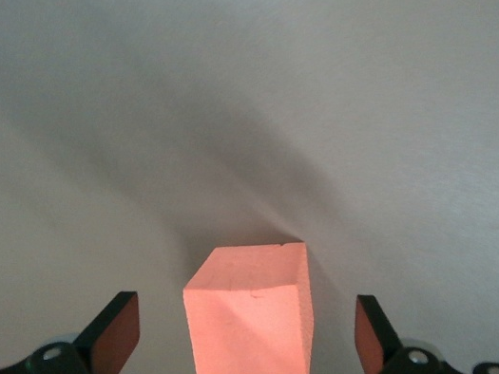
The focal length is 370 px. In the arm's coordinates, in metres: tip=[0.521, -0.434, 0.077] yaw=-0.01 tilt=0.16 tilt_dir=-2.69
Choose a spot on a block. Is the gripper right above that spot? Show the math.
Block: pixel (247, 303)
Where the gripper would land: (250, 309)
Gap right in the image ≈ -0.001 m
Gap up in the image ≈ 0.003 m
Image right, in the arm's axes = (cos(yaw), sin(yaw)) = (cos(-0.01), sin(-0.01)) = (1.000, -0.010)
Image up, in the arm's axes = (-sin(yaw), cos(yaw)) = (0.010, 1.000)
Move = gap right × image right + gap up × image up = -0.001 × (1.000, -0.010) + 0.003 × (0.010, 1.000) = (-0.001, 0.003) m
Goal = tip + move = (0.521, -0.434) + (-0.001, 0.003) = (0.520, -0.431) m
Distance to move = √((-0.001)² + 0.003²) = 0.003 m
Lined up (within 0.02 m)? 0.003 < 0.02, so yes
